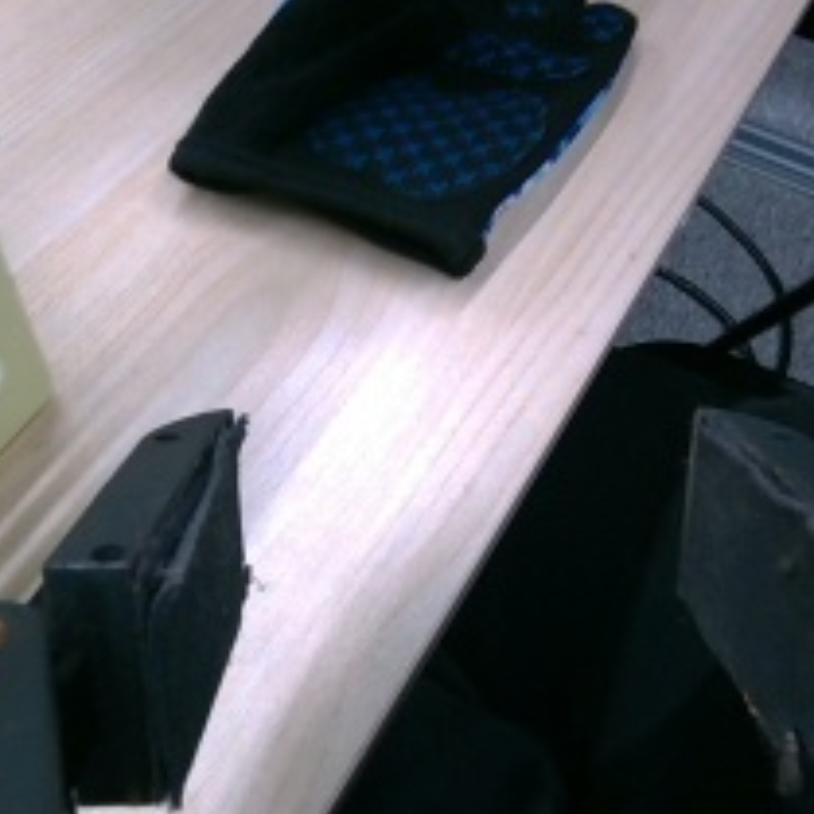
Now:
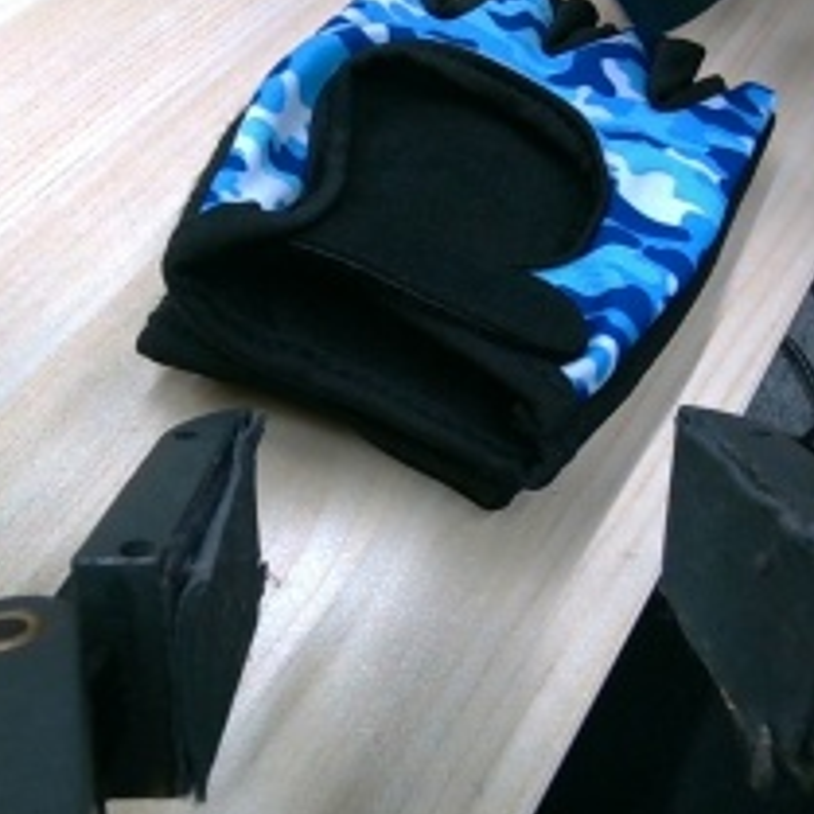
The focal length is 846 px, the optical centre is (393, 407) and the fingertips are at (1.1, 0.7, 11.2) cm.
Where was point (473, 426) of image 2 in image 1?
[433, 220]
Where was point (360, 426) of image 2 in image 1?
[354, 225]
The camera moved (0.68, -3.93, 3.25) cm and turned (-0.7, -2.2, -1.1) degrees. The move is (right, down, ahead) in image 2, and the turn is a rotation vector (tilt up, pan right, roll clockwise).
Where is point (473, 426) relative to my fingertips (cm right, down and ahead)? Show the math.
Match in image 1: (433, 220)
Lens distortion: small
Corrected for the turn = (433, 220) rotated by (0.7, 2.2, 1.1) degrees = (469, 210)
Shift in y = 210 − 426 = -216 px
Pixels from centre = 210 − 407 = -197 px
Depth = (focal length × move down − pixels from centre × move ahead) ÷ shift = (846 × (-3.93) − (-197) × 3.25) ÷ (-216) = (-3324.78 − (-640.25)) ÷ (-216) = -2684.53 ÷ (-216) = 12.4 cm
Right of the camera = (x − centre x) × depth ÷ focal length = (473 − 393) × 12.4 ÷ 846 = 1.2 cm
Down from the camera = (y − centre y) × depth ÷ focal length = (426 − 407) × 12.4 ÷ 846 = 0.3 cm
Offset = (right, down, depth) − fingertips = (1.2, 0.3, 12.4) − (1.1, 0.7, 11.2) = (0.1, -0.4, 1.2) cm
Between the fingers? maybe
